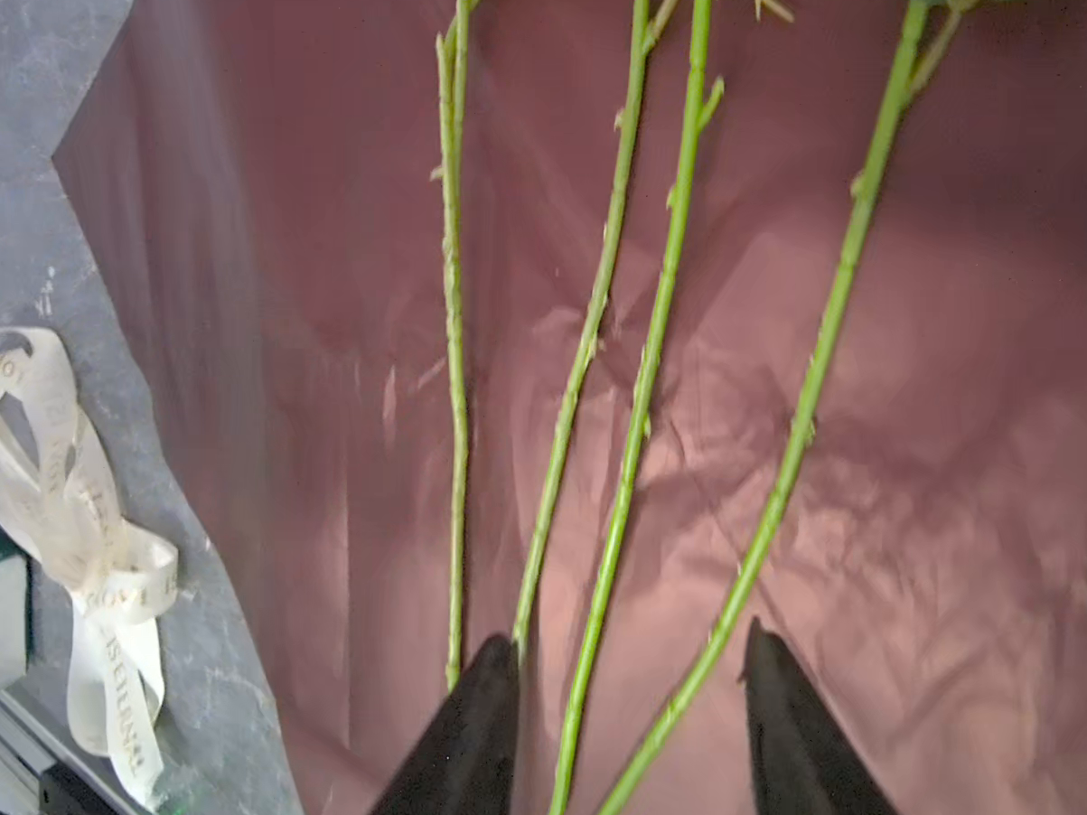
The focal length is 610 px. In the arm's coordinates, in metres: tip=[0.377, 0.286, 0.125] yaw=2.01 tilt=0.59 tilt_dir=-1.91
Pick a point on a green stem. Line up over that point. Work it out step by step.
Green stem: at (642, 398)
Where the gripper would land: (771, 466)
Gap right in the picture ≈ -0.044 m
Gap up in the picture ≈ 0.017 m
Picture right, in the arm's axes = (cos(yaw), sin(yaw)) = (cos(2.01), sin(2.01)) = (-0.425, 0.905)
Picture up, in the arm's axes = (-sin(yaw), cos(yaw)) = (-0.905, -0.425)
Move = gap right × picture right + gap up × picture up = -0.044 × (-0.425, 0.905) + 0.017 × (-0.905, -0.425) = (0.003, -0.047) m
Goal = tip + move = (0.377, 0.286) + (0.003, -0.047) = (0.380, 0.239) m
Distance to move = √(0.003² + (-0.047)²) = 0.047 m
Lined up before moving (within 0.02 m)? 0.047 ≥ 0.02, so no
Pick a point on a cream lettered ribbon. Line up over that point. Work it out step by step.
Cream lettered ribbon: at (52, 504)
Where the gripper would land: (771, 466)
Gap right in the picture ≈ -0.420 m
Gap up in the picture ≈ -0.069 m
Picture right, in the arm's axes = (cos(yaw), sin(yaw)) = (cos(2.01), sin(2.01)) = (-0.425, 0.905)
Picture up, in the arm's axes = (-sin(yaw), cos(yaw)) = (-0.905, -0.425)
Move = gap right × picture right + gap up × picture up = -0.420 × (-0.425, 0.905) + (-0.069) × (-0.905, -0.425) = (0.241, -0.351) m
Goal = tip + move = (0.377, 0.286) + (0.241, -0.351) = (0.618, -0.065) m
Distance to move = √(0.241² + (-0.351)²) = 0.426 m
Lined up before moving (within 0.02 m)? 0.426 ≥ 0.02, so no
